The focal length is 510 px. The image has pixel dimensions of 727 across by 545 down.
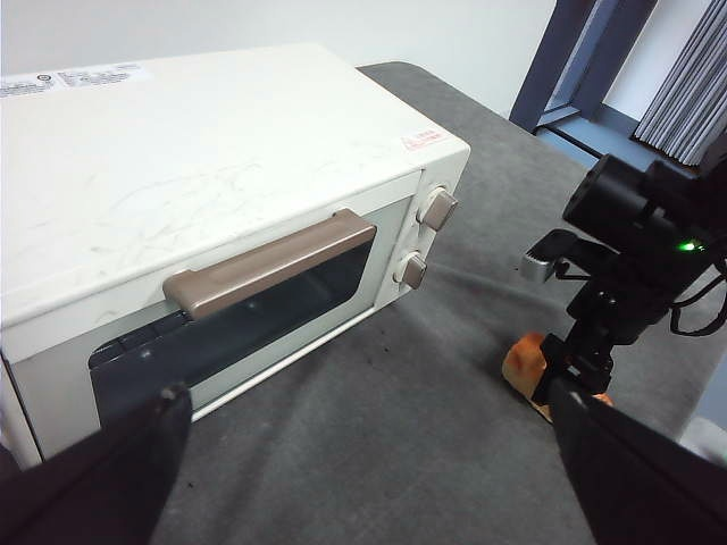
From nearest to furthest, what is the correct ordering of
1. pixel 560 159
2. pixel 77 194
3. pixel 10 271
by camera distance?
pixel 10 271
pixel 77 194
pixel 560 159

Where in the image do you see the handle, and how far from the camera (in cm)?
(266,261), 29.8 cm

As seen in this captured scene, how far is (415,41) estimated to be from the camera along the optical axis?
1133 mm

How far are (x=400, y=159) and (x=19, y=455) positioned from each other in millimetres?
310

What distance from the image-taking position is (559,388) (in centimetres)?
10.9

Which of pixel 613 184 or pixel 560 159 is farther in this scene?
pixel 560 159

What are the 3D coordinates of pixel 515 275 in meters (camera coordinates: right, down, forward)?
(0.188, 0.003, 0.677)

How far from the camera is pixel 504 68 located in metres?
1.503

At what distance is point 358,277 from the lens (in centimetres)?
46.8

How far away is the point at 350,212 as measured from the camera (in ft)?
1.156

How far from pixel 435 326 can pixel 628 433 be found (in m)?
0.483

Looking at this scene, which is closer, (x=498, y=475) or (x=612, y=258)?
(x=612, y=258)

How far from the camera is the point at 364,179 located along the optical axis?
1.185 ft

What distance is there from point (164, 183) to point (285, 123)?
12.1 cm

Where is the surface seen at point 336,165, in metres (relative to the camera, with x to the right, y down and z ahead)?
(-0.025, -0.077, 0.367)

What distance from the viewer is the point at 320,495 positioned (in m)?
0.404

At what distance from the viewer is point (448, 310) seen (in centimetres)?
59.7

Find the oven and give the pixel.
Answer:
[205, 172]

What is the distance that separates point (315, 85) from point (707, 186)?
314mm
